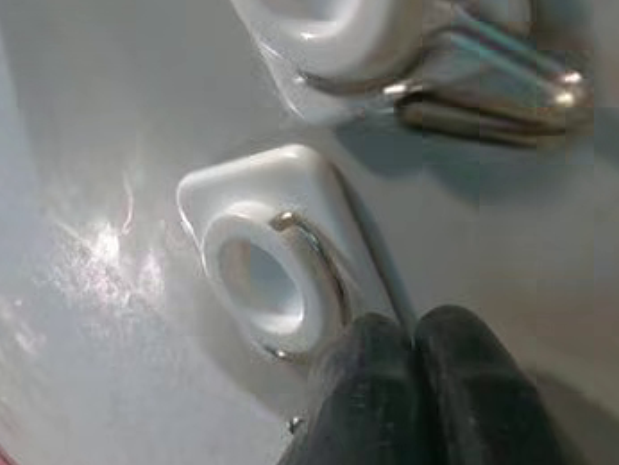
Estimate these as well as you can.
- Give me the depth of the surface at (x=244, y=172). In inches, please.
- 5 inches
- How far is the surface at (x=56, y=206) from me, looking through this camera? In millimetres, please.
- 210 millimetres
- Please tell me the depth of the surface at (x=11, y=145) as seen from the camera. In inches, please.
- 8 inches
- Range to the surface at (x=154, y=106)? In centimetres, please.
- 15 centimetres
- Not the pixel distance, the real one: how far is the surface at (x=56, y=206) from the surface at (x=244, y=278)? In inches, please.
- 4 inches
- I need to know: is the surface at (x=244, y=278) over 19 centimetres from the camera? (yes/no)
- no
